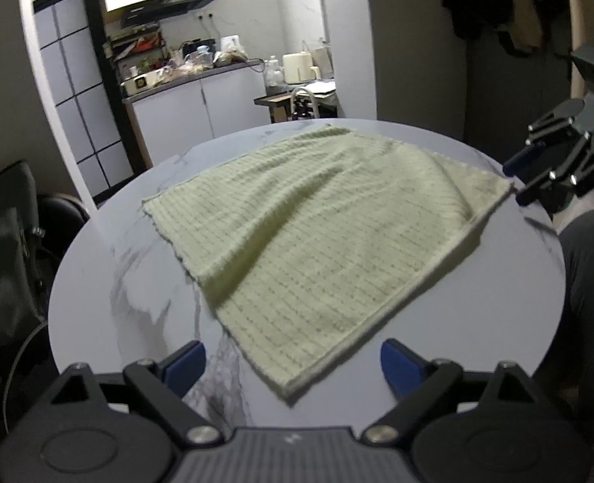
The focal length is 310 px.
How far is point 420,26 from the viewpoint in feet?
3.679

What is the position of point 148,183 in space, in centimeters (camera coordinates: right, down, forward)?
(-22.5, -9.3, 42.1)

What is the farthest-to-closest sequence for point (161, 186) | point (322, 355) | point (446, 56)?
point (446, 56), point (161, 186), point (322, 355)

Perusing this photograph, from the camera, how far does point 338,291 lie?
0.200 metres

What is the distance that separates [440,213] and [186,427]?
0.261m

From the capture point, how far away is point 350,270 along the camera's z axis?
21.4cm

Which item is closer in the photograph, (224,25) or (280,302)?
(280,302)

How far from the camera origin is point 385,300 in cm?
18.7

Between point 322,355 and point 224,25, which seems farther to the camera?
point 224,25

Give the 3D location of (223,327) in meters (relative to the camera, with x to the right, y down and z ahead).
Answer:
(-0.048, 0.055, 0.187)

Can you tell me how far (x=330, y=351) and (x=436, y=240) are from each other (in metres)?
0.129

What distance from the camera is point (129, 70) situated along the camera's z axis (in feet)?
5.757

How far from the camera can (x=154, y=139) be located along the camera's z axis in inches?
71.49

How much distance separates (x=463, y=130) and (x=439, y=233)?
1.914 meters

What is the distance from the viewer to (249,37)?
226.1 centimetres

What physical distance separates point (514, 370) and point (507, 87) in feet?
6.297

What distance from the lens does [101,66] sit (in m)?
1.695

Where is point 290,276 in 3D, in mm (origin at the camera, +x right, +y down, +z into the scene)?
(-5, 25, 218)

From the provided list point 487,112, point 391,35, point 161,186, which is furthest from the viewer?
point 487,112

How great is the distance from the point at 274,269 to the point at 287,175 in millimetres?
150

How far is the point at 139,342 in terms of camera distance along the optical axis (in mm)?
182

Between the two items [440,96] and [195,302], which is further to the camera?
[440,96]

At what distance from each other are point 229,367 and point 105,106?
8.385ft
